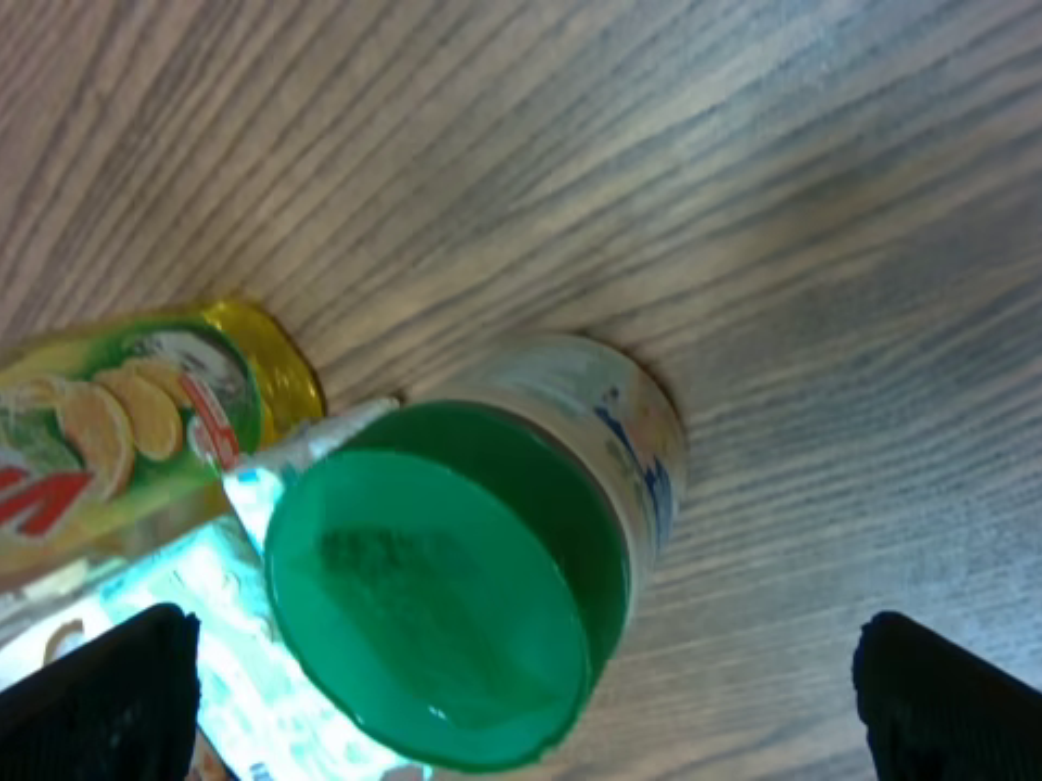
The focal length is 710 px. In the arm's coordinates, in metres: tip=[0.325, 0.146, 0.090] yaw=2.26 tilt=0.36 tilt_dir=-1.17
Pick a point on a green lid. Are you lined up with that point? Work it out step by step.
Green lid: at (443, 575)
Spot straight below the gripper: (592, 556)
Gap right in the image ~ -0.024 m
Gap up in the image ~ -0.004 m
Image right, in the arm's axes = (cos(yaw), sin(yaw)) = (cos(2.26), sin(2.26)) = (-0.636, 0.772)
Image up, in the arm's axes = (-sin(yaw), cos(yaw)) = (-0.772, -0.636)
Move = gap right * image right + gap up * image up = -0.024 * (-0.636, 0.772) + (-0.004) * (-0.772, -0.636) = (0.018, -0.016) m
New position = tip + move = (0.325, 0.146) + (0.018, -0.016) = (0.343, 0.130) m
Distance to move = sqrt(0.018**2 + (-0.016)**2) = 0.024 m
Lined up (within 0.02 m)? 0.024 >= 0.02, so no
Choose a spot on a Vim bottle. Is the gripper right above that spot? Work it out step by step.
Vim bottle: at (51, 443)
Spot straight below the gripper: (592, 556)
Gap right in the image ~ -0.122 m
Gap up in the image ~ 0.003 m
Image right, in the arm's axes = (cos(yaw), sin(yaw)) = (cos(2.26), sin(2.26)) = (-0.636, 0.772)
Image up, in the arm's axes = (-sin(yaw), cos(yaw)) = (-0.772, -0.636)
Move = gap right * image right + gap up * image up = -0.122 * (-0.636, 0.772) + 0.003 * (-0.772, -0.636) = (0.075, -0.096) m
New position = tip + move = (0.325, 0.146) + (0.075, -0.096) = (0.400, 0.050) m
Distance to move = sqrt(0.075**2 + (-0.096)**2) = 0.122 m
Lined up (within 0.02 m)? 0.122 >= 0.02, so no
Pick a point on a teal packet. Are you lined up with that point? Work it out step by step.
Teal packet: at (244, 643)
Spot straight below the gripper: (592, 556)
Gap right in the image ~ -0.136 m
Gap up in the image ~ -0.095 m
Image right, in the arm's axes = (cos(yaw), sin(yaw)) = (cos(2.26), sin(2.26)) = (-0.636, 0.772)
Image up, in the arm's axes = (-sin(yaw), cos(yaw)) = (-0.772, -0.636)
Move = gap right * image right + gap up * image up = -0.136 * (-0.636, 0.772) + (-0.095) * (-0.772, -0.636) = (0.160, -0.045) m
New position = tip + move = (0.325, 0.146) + (0.160, -0.045) = (0.485, 0.101) m
Distance to move = sqrt(0.160**2 + (-0.045)**2) = 0.166 m
Lined up (within 0.02 m)? 0.166 >= 0.02, so no
